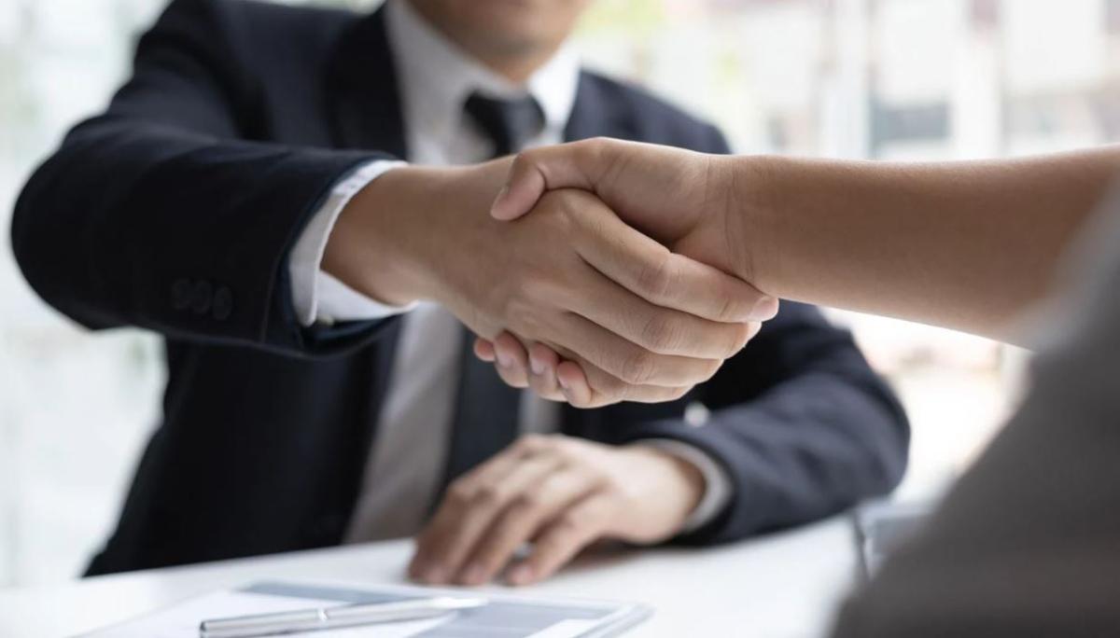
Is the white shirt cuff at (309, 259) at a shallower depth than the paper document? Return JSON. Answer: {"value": false}
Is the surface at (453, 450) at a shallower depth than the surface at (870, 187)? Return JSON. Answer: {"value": false}
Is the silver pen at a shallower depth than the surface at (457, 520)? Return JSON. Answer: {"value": true}
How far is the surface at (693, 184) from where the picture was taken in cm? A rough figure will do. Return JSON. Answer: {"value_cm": 89}
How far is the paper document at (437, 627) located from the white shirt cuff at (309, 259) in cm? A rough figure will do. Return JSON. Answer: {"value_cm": 21}
